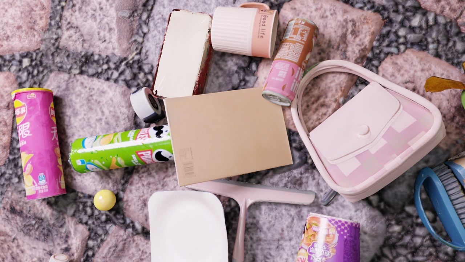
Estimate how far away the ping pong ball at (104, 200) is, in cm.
64.1
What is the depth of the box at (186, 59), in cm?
61.4
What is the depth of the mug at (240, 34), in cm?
60.4
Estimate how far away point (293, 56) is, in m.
0.557
